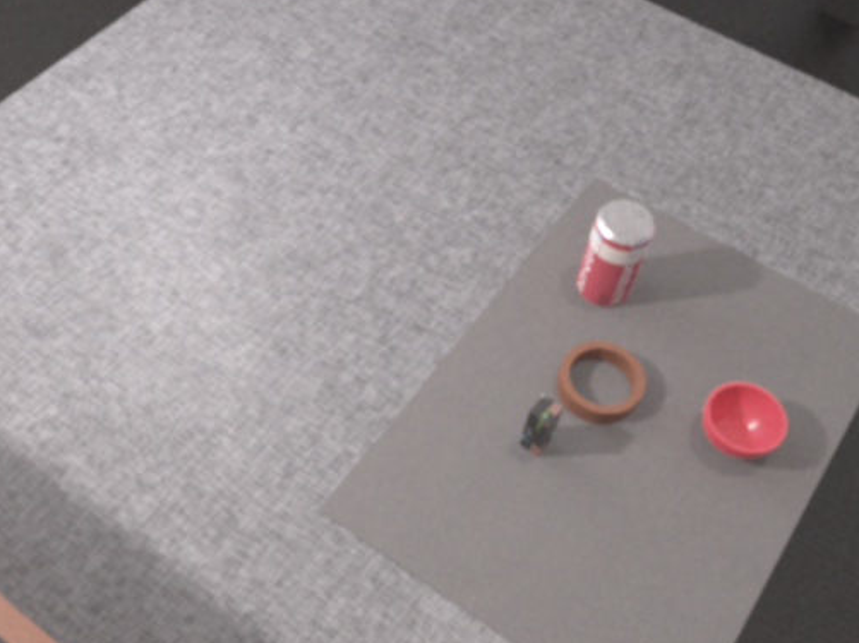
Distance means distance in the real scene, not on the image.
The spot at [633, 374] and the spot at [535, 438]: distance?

approximately 0.152 m

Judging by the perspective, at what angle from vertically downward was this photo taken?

approximately 36°

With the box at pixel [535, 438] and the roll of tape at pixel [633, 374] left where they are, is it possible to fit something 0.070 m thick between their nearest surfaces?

nope

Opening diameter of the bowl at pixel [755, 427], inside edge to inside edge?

approximately 0.079 m

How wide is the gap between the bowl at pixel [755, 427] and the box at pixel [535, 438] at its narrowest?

approximately 0.160 m

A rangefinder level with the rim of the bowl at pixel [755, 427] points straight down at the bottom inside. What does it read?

approximately 0.040 m

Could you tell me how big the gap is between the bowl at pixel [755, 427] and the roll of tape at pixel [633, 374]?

approximately 0.066 m

